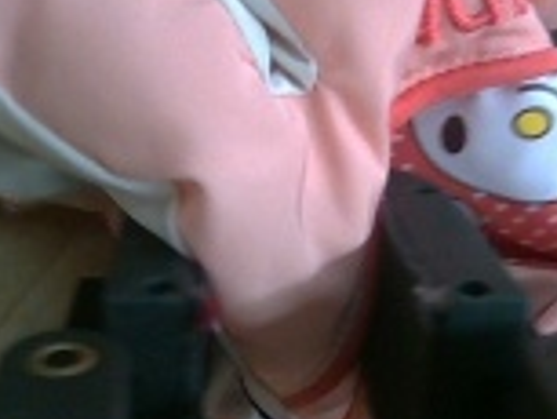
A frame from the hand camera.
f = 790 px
Operator: Let me know the depth of pixel (x=249, y=220). In metres, please.
Robot: The camera is 0.082 m from pixel (x=249, y=220).
Operator: What depth would a depth sensor at the camera report for pixel (x=242, y=267) in metres?
Robot: Depth: 0.083 m.
Operator: Give me the depth of pixel (x=245, y=337). In metres, please.
Robot: It's roughly 0.087 m from the lens.
